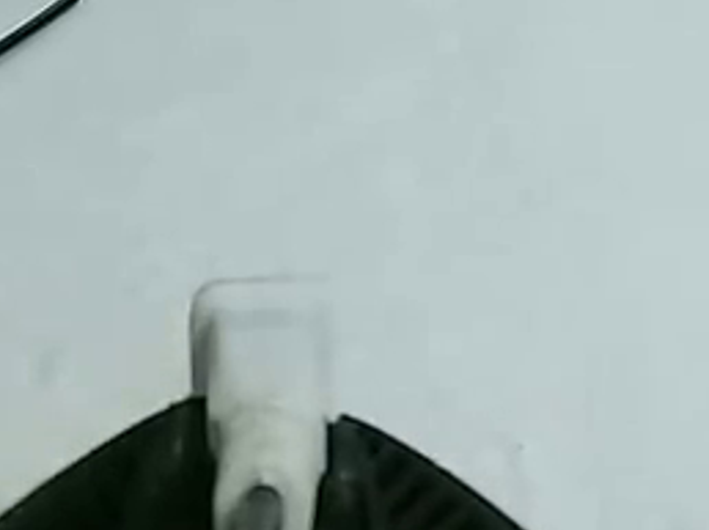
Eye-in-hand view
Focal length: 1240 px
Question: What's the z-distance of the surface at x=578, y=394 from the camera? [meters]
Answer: 0.258 meters.

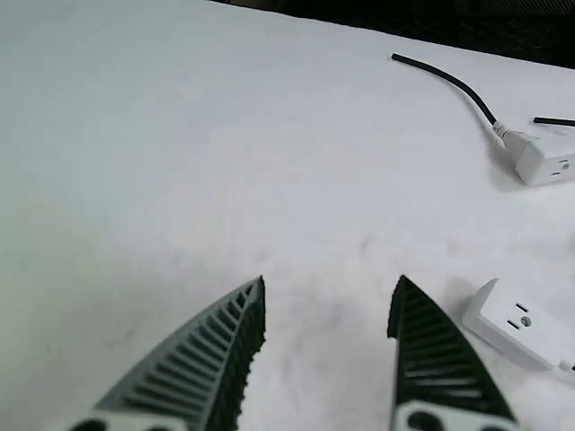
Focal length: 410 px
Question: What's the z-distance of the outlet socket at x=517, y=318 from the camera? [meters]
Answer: 0.204 meters.

